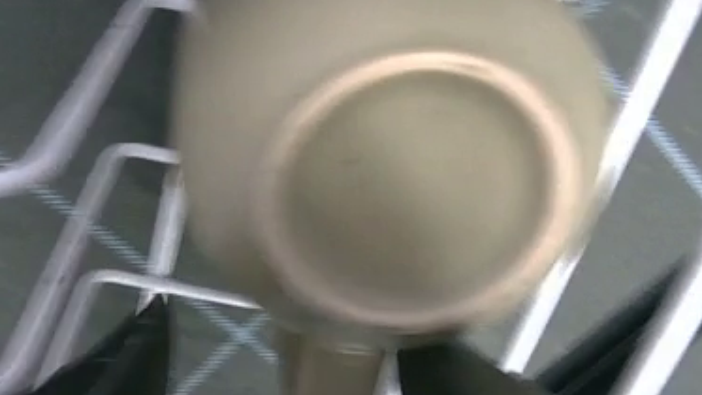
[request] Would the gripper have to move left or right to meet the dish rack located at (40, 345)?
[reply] Left
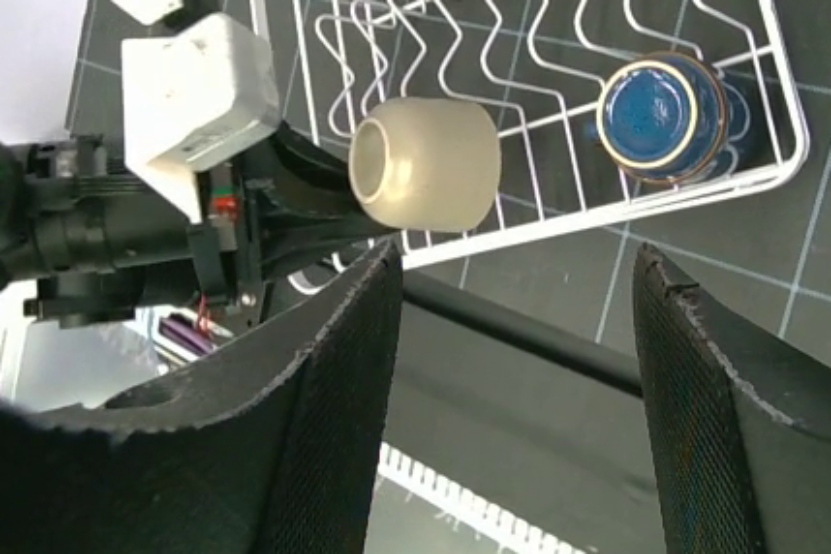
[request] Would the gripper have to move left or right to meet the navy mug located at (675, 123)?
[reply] Right
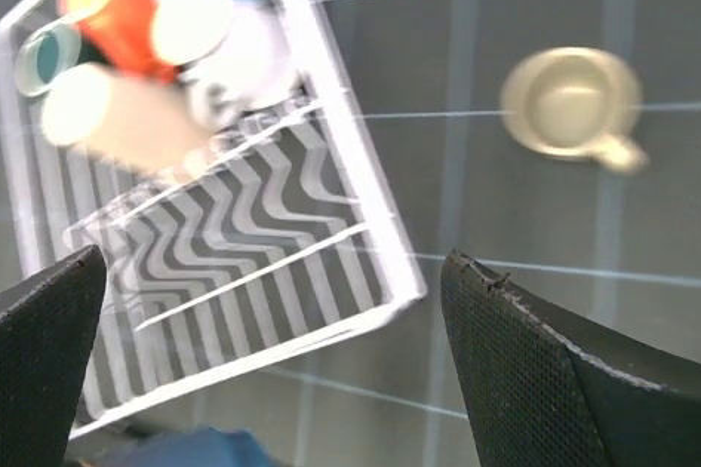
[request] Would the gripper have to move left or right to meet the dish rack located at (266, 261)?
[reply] Left
